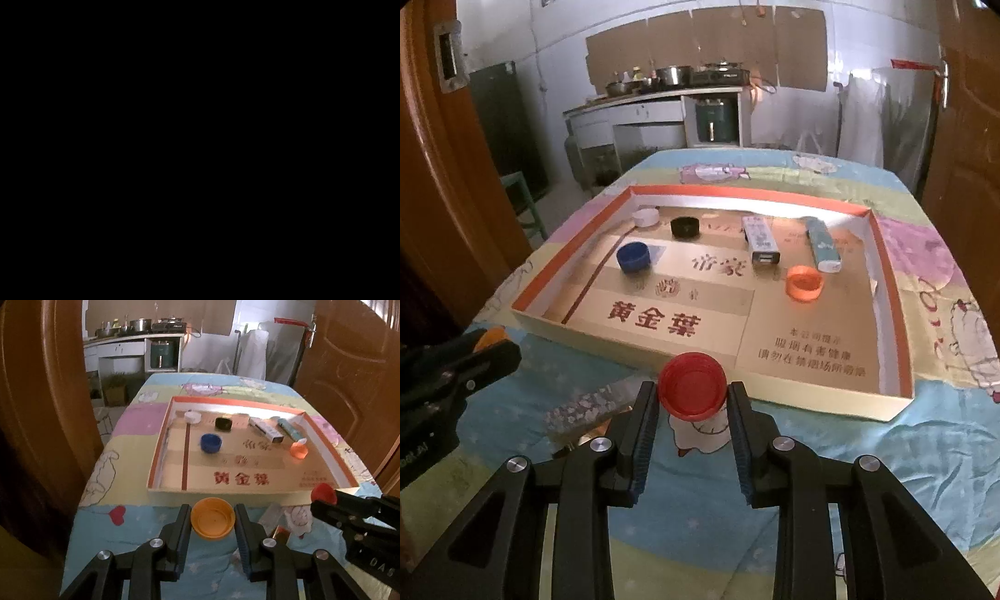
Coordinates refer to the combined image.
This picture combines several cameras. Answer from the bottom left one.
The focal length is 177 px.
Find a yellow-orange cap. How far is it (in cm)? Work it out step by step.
Position in the image: (212, 518)
Endpoints: (213, 497), (213, 540)
Size in the image = 540 - 497 = 43 px
Real size: about 2.8 cm
Depth = focal length * real size / size in the image = 177 * 2.8 / 43 = 11.5 cm
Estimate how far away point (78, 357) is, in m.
0.141
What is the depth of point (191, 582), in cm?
13.5
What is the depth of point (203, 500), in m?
0.116
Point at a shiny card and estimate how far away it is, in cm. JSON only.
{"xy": [280, 532], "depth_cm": 16.5}
